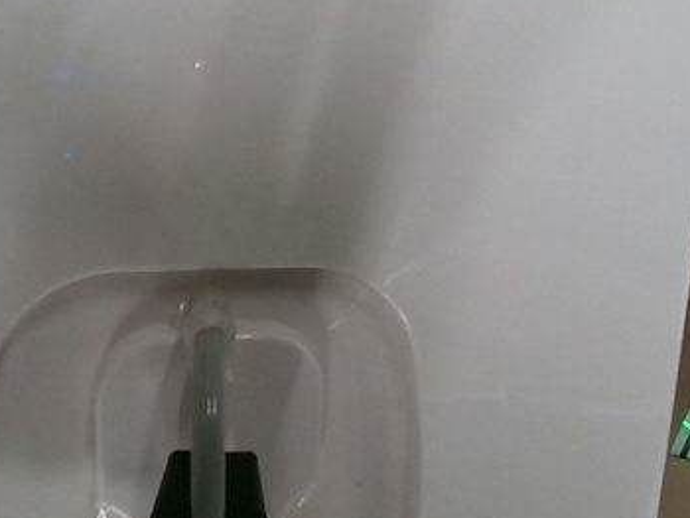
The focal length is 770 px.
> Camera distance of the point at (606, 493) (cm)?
Roughly 20.4 cm.
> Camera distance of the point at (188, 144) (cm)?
Roughly 16.4 cm.
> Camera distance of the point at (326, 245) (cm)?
Roughly 18.0 cm.
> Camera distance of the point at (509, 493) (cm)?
Roughly 20.0 cm.
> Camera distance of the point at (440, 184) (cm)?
Roughly 18.0 cm.
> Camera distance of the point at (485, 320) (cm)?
Roughly 19.1 cm.
